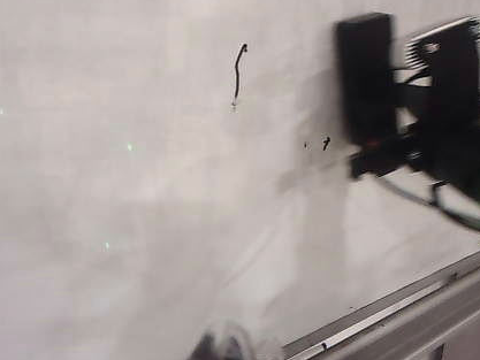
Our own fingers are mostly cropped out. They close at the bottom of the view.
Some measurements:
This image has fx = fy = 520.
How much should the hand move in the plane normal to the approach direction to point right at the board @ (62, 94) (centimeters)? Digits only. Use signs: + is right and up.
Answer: (-12.5, -5.7)
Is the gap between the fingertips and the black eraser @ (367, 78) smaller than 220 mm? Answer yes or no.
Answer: No.
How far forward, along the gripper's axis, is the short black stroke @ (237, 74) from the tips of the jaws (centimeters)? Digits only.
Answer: 33.6
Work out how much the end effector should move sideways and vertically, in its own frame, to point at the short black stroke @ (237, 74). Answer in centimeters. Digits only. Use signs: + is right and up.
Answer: (-1.8, -7.8)
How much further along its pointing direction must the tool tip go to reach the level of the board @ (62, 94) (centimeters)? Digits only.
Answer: 24.5
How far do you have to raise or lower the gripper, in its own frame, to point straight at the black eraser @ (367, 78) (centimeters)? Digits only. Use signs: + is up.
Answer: -10.4
